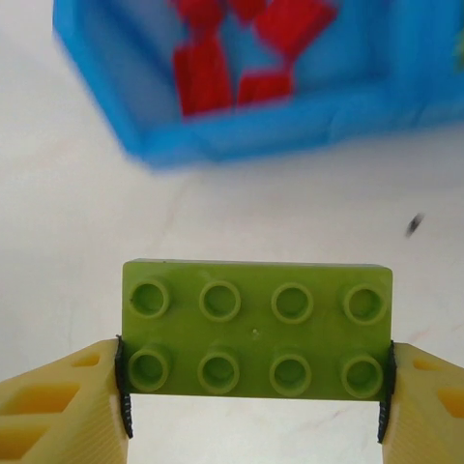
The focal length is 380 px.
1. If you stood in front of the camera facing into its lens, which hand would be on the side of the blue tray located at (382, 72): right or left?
left
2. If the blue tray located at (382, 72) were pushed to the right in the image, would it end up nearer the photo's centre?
no
